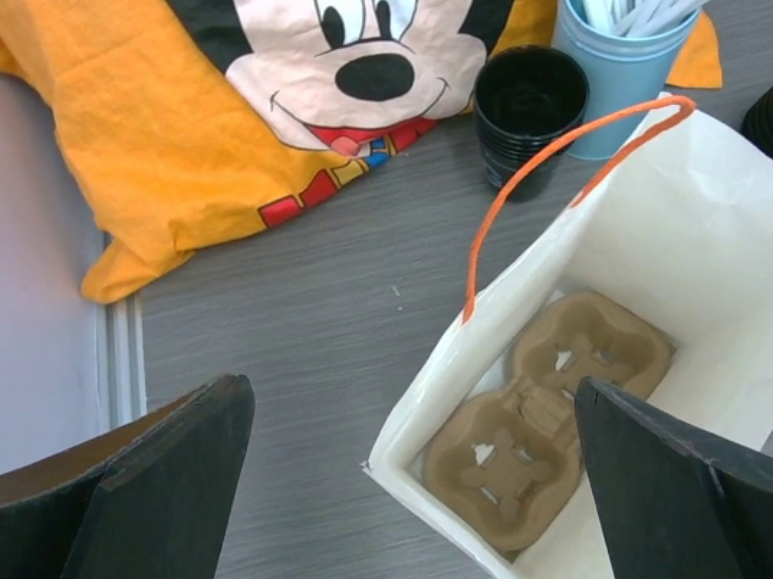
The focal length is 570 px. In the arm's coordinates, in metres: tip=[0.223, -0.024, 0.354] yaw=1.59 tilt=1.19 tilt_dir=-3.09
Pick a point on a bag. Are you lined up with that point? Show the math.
Bag: pixel (690, 230)
Going straight down, the gripper lands at: (449, 462)
Offset right in the image ≈ 0.139 m
Offset up in the image ≈ 0.110 m
Image right, in the arm's axes = (cos(yaw), sin(yaw)) = (cos(1.59), sin(1.59)) = (-0.019, 1.000)
Image up, in the arm's axes = (-sin(yaw), cos(yaw)) = (-1.000, -0.019)
Move = offset right × image right + offset up × image up = 0.139 × (-0.019, 1.000) + 0.110 × (-1.000, -0.019) = (-0.113, 0.137) m
Goal = tip + move = (0.223, -0.024) + (-0.113, 0.137) = (0.110, 0.113) m
Length of the move = √((-0.113)² + 0.137²) = 0.178 m
Lined up (within 0.02 m)? 0.178 ≥ 0.02, so no
